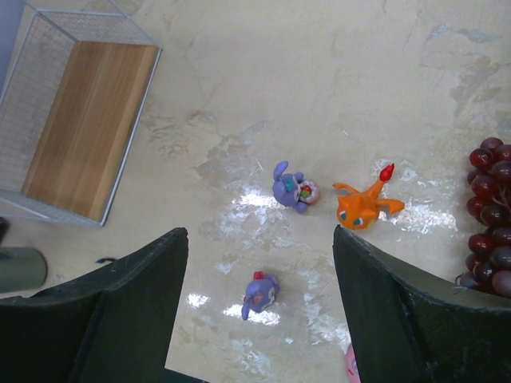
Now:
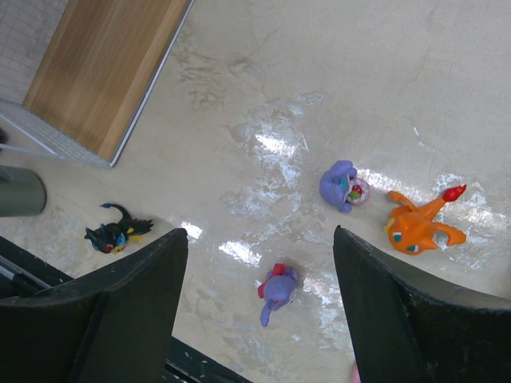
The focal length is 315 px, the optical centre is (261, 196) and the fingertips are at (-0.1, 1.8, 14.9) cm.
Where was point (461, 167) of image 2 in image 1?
[388, 152]
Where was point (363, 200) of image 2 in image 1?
[315, 197]
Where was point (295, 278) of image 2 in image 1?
[274, 282]
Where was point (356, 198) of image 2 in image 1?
[307, 196]
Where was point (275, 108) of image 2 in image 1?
[229, 144]
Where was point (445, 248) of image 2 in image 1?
[392, 220]
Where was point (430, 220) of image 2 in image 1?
[373, 199]
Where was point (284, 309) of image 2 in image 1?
[272, 315]
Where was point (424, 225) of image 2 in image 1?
[359, 198]
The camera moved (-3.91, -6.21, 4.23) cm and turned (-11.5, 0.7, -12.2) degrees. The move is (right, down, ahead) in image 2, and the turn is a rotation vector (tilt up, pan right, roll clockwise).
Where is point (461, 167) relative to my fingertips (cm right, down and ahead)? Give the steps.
Same point in image 1: (388, 152)
Lens distortion: small
With the camera's turn undone = (388, 152) rotated by (11.5, -0.7, 12.2) degrees = (402, 115)
Disparity in x = 402 - 461 = -59 px
Pixels from centre = 402 - 261 = 141 px
Depth = (focal length * move right - pixels from centre * move ahead) / disparity = (315 * (-3.91) - 141 * 4.23) / (-59) = (-1231.65 - 596.43) / (-59) = -1828.08 / (-59) = 31.0 cm
Right of the camera ≈ 19.9 cm
Down from the camera ≈ -2.8 cm
From the fingertips = (right, down, depth) - fingertips = (19.9, -2.8, 31.0) - (-0.1, 1.8, 14.9) = (20.0, -4.6, 16.1) cm
Would closing now pinch that exact spot? no
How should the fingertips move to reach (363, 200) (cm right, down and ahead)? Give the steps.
Same point in image 1: (315, 197)
Lens distortion: small
With the camera's turn undone = (315, 197) rotated by (11.5, -0.7, 12.2) degrees = (317, 145)
Disparity in y = 145 - 200 = -55 px
Pixels from centre = 145 - 196 = -51 px
Depth = (focal length * move down - pixels from centre * move ahead) / disparity = (315 * (-6.21) - (-51) * 4.23) / (-55) = (-1956.15 - (-215.73)) / (-55) = -1740.42 / (-55) = 31.6 cm
Right of the camera = (x - centre x) * depth / focal length = (363 - 261) * 31.6 / 315 = 10.2 cm
Down from the camera = (y - centre y) * depth / focal length = (200 - 196) * 31.6 / 315 = 0.4 cm
From the fingertips = (right, down, depth) - fingertips = (10.2, 0.4, 31.6) - (-0.1, 1.8, 14.9) = (10.3, -1.4, 16.7) cm
Would closing now pinch that exact spot? no
